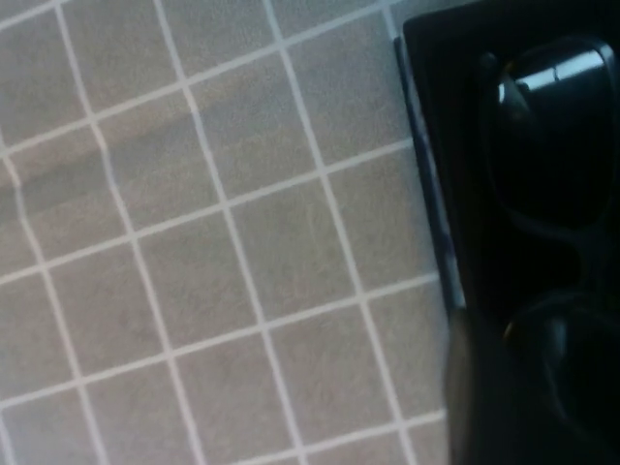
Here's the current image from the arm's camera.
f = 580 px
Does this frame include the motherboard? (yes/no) no
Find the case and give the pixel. (426, 194)
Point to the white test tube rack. I don't see the white test tube rack anywhere in the frame.
